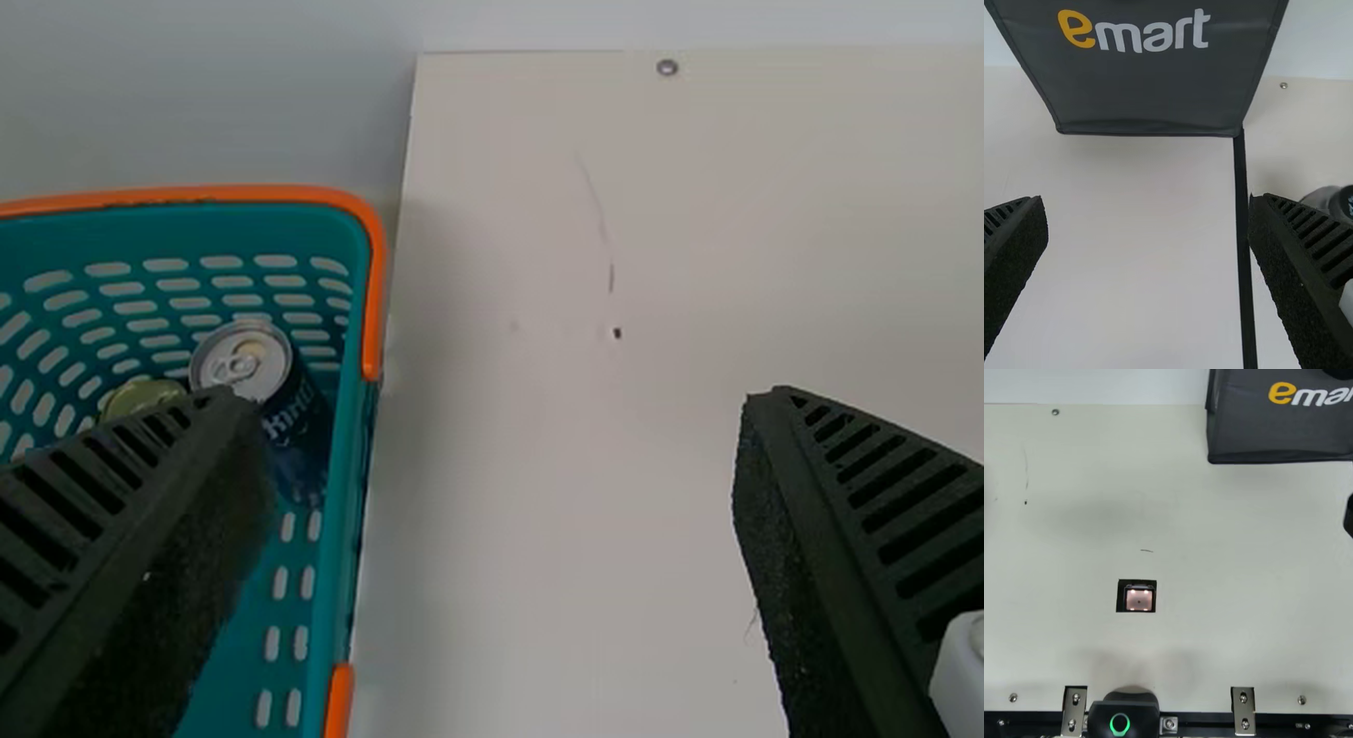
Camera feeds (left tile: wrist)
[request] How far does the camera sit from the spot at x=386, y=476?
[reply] Around 0.418 m.
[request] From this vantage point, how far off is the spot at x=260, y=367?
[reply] I'd estimate 0.437 m.
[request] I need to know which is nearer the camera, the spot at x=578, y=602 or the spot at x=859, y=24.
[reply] Closer: the spot at x=578, y=602
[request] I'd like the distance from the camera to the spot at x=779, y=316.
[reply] Estimated at 0.436 m.
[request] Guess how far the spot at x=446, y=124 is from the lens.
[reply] Estimated at 0.522 m.
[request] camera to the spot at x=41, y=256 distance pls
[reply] I'd estimate 0.488 m.
